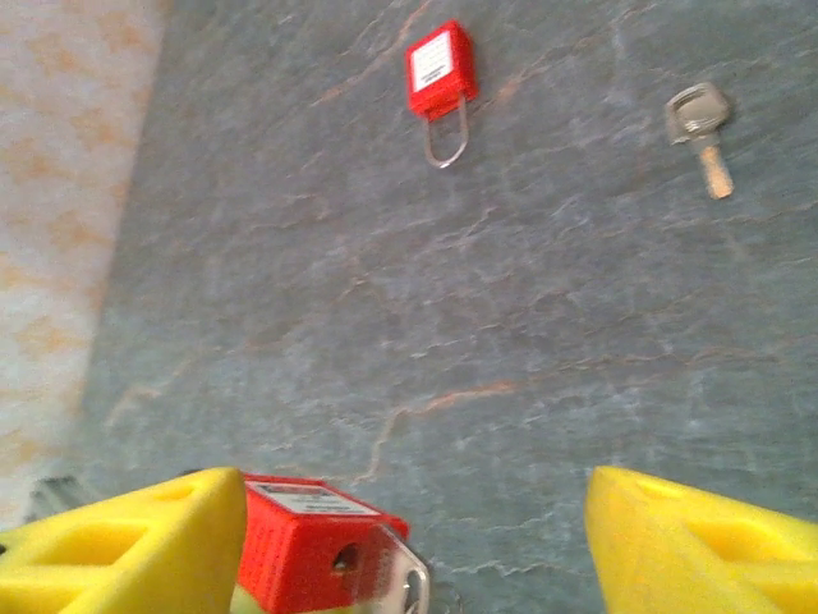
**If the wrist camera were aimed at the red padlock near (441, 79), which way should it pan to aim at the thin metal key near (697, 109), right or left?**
Right.

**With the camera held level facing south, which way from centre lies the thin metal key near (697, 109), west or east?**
West.

